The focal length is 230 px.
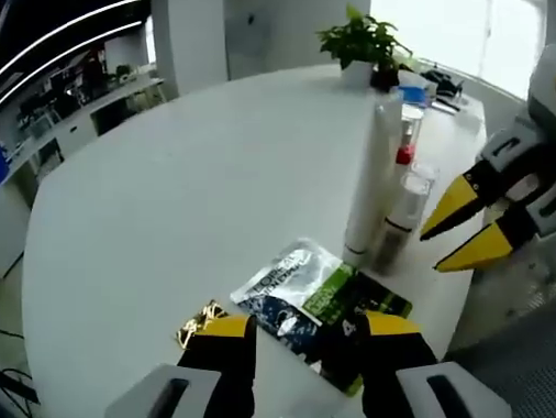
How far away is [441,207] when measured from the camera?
11.9cm

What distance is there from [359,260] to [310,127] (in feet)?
1.303

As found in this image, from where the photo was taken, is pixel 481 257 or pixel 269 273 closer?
pixel 481 257

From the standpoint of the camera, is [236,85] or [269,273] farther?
[236,85]

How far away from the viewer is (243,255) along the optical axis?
274 mm

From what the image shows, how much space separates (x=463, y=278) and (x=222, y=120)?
25.70 inches

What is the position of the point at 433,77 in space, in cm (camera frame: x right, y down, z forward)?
(85.8, -76.5, 94.8)

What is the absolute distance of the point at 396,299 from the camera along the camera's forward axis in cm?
21.0

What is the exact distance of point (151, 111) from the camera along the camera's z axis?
0.832m

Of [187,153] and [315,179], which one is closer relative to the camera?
[315,179]

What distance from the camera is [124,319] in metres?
0.211

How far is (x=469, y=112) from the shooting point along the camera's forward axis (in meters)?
0.764

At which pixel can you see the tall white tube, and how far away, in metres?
(374,178), 0.163 metres

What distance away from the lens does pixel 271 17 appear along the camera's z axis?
211.0cm

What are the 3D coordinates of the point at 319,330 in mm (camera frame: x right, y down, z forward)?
(37, 116, 198)

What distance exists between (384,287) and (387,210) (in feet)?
0.301

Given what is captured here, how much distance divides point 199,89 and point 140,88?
777 mm

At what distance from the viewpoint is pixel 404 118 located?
0.171 m
